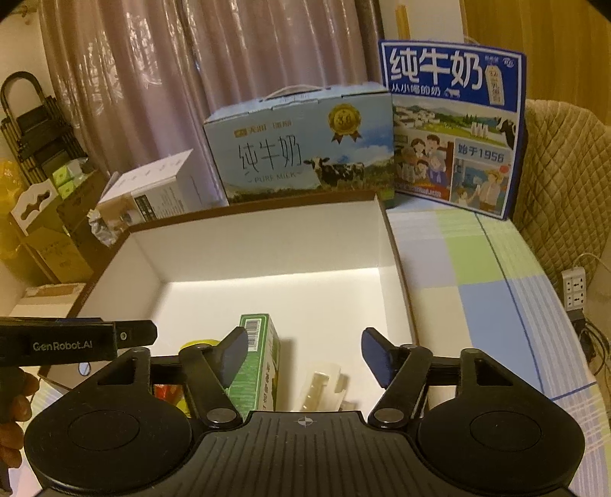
Question: Please compare the spot at (294, 368) and the green carton seen at (259, 359) and say which is nearer to the camera.
Answer: Looks like the green carton seen at (259, 359).

Question: Please compare the spot at (204, 287) and the spot at (274, 400) and say which is nearer to the camera.
Answer: Looks like the spot at (274, 400).

Question: Please compare the box seen at (267, 245) and the spot at (168, 116) and say which is nearer to the camera.
Answer: Looks like the box seen at (267, 245).

Question: Please compare the spot at (175, 189) and the checked tablecloth seen at (476, 275) and say which is nearer to the camera.
Answer: Looks like the checked tablecloth seen at (476, 275).

Question: Please compare the spot at (147, 372) and the spot at (444, 201) and say which is nearer to the camera.
Answer: Looks like the spot at (147, 372).

